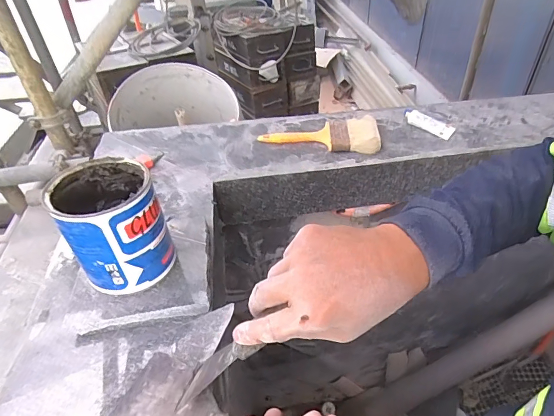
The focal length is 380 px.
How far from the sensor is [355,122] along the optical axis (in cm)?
72.2

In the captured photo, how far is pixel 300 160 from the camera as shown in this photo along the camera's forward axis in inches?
26.28

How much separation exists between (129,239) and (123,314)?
0.293ft

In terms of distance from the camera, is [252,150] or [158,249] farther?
[252,150]

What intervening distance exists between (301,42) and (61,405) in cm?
174.4

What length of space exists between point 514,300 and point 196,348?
45.77 inches

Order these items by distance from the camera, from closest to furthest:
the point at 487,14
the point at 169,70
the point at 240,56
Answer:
the point at 169,70
the point at 240,56
the point at 487,14

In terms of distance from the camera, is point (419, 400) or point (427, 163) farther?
point (419, 400)

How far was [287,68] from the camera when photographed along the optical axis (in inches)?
71.38

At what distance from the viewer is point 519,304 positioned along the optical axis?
1148 mm

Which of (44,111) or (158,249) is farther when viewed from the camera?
(44,111)

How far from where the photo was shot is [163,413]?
337 mm

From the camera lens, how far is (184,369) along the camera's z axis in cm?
36.8

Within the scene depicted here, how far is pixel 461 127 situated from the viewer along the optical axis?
743 mm

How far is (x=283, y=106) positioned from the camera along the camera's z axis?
205.9 cm

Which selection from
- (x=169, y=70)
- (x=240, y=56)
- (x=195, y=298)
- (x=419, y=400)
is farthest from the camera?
(x=240, y=56)

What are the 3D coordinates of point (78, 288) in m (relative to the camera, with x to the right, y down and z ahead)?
(-0.230, 0.095, 0.464)

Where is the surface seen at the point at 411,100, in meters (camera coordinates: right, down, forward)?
(0.999, -0.787, 2.715)

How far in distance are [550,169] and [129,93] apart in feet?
2.98

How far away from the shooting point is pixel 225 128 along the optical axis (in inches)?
29.49

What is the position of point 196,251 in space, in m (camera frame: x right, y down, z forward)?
(-0.101, 0.057, 0.493)

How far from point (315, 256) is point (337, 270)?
0.02 m

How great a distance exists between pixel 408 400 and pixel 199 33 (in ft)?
5.42
